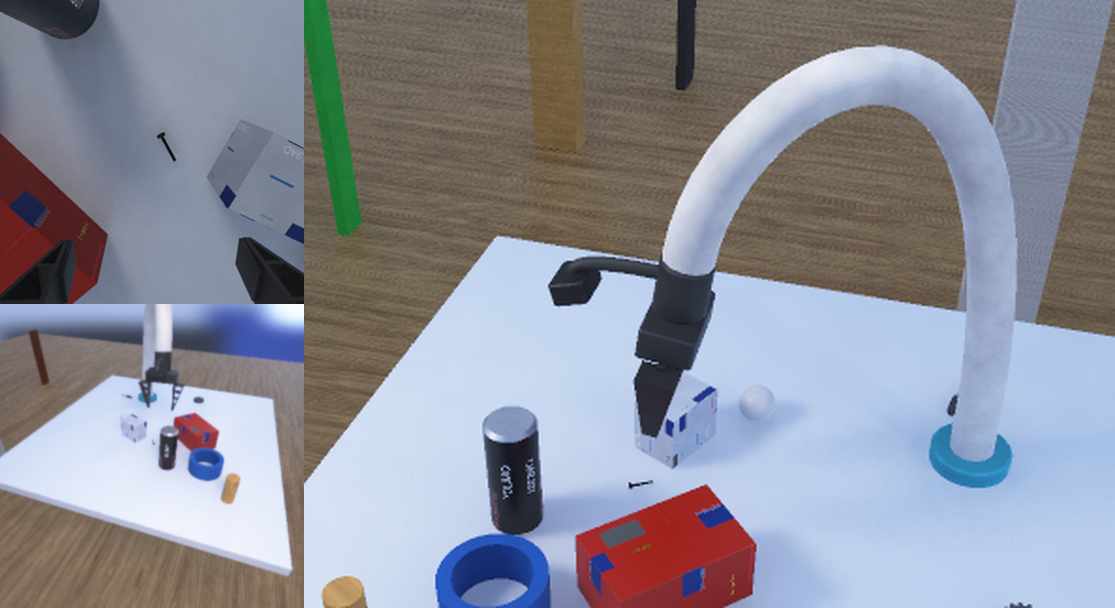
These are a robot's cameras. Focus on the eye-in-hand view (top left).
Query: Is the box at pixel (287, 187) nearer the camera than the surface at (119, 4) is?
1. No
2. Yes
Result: 2
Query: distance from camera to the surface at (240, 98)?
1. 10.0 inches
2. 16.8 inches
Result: 1
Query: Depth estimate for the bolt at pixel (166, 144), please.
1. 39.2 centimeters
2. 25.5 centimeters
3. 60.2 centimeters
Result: 2
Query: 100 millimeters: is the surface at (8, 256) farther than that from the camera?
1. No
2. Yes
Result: 2
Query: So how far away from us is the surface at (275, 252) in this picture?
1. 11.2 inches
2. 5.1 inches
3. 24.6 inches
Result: 1
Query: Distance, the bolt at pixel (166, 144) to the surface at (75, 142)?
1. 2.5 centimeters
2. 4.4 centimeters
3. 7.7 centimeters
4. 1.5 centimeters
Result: 3
